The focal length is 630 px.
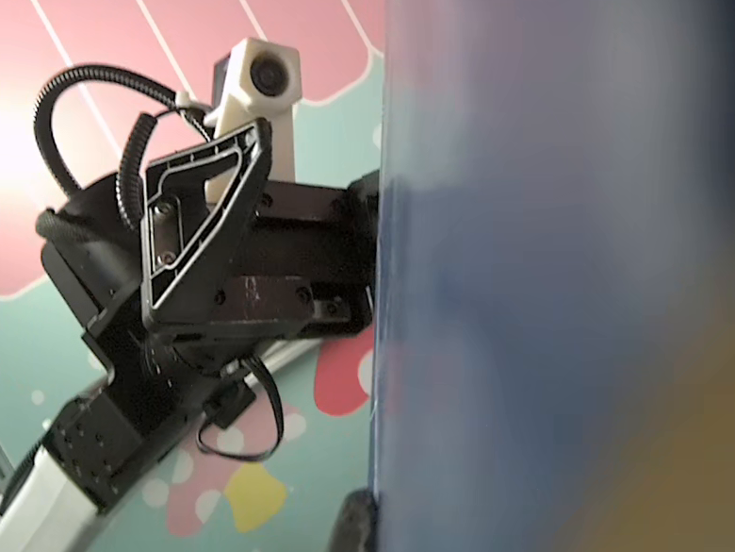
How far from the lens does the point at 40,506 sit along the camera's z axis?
429mm

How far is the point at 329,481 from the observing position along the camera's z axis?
2.624 feet

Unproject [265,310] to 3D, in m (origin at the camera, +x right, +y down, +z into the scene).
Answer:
(-0.042, 0.012, 0.279)

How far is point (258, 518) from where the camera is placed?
81.0cm

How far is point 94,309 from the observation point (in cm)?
37.4

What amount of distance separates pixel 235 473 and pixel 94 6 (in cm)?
53.8

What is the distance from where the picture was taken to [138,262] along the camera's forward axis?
35.2cm

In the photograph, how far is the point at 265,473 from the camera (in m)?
0.800

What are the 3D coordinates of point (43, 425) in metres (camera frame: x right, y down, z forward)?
(-0.371, 0.154, 0.802)

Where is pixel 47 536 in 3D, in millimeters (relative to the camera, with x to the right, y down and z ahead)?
(-195, 146, 437)

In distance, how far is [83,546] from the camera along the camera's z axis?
0.439 meters

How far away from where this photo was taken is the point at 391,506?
0.271ft

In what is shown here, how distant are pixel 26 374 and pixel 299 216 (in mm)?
619

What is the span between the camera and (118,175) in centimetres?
34.1

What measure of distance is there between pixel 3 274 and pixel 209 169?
0.637 meters

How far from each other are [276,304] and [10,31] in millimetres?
650
